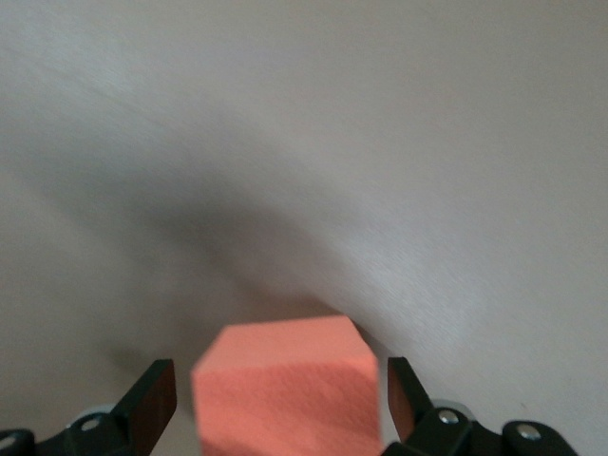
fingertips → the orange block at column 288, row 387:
50 mm
